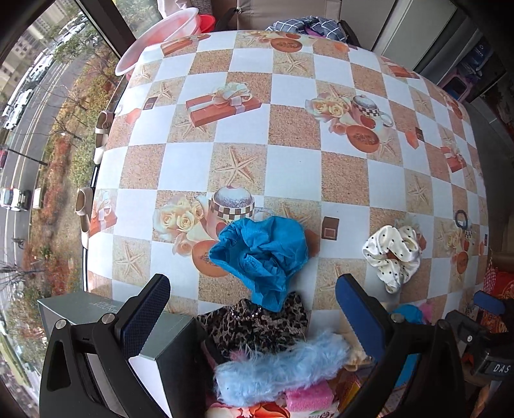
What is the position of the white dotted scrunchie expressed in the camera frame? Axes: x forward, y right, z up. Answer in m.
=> [0.164, 0.157, -0.023]
